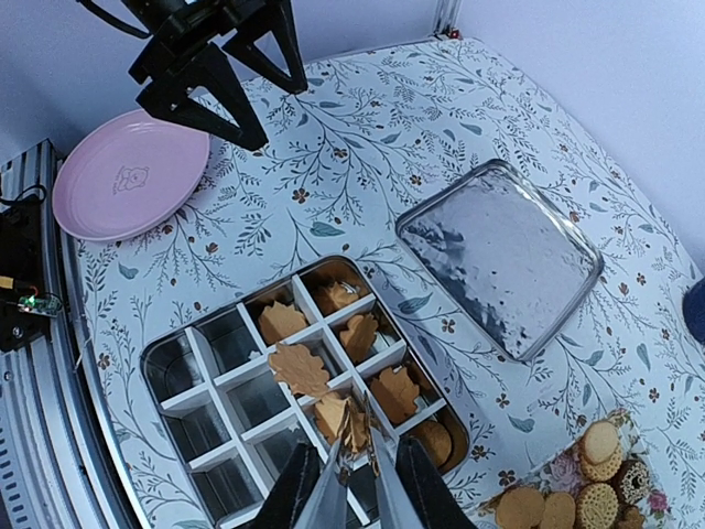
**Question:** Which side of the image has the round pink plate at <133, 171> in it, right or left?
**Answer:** left

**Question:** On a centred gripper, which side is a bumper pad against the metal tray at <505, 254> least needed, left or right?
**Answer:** left

